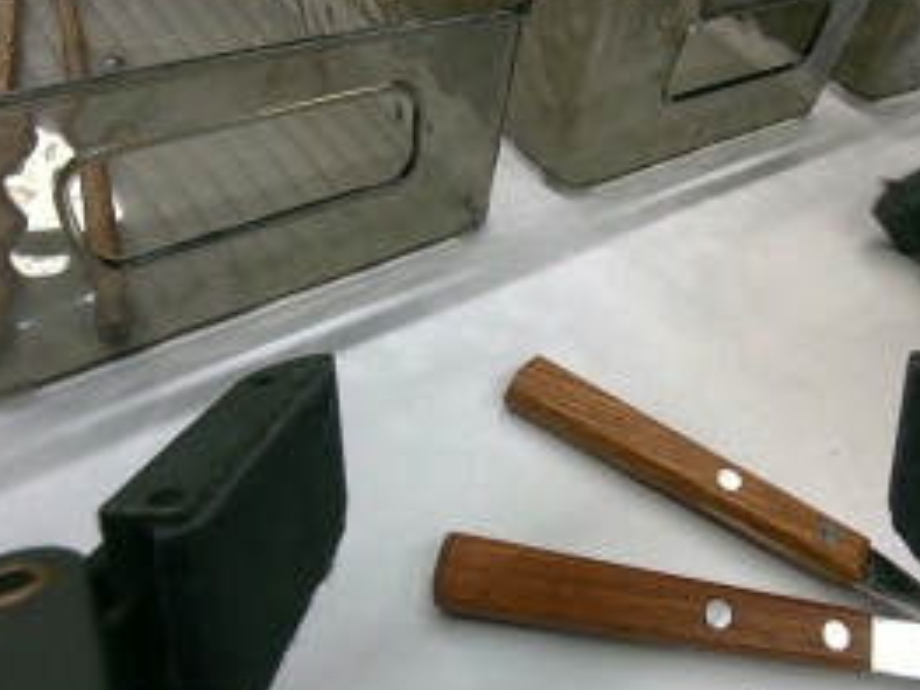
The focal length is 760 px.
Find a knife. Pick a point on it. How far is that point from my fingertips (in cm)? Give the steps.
Where the fingertips would meet: at (624, 394), depth ≈ 11.4 cm
Knife: at (512, 583), depth ≈ 16.4 cm
Forward = object depth − fingertip depth = 16.4 − 11.4 = 5.0 cm
Right of the fingertips ≈ -2.0 cm
Down from the fingertips ≈ 4.4 cm
Total distance = √(forward² + right² + down²) = √(5.0² + (-2.0)² + 4.4²) = 7.0 cm
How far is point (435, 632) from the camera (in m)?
0.16
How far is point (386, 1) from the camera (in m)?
0.25
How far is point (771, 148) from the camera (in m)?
0.32
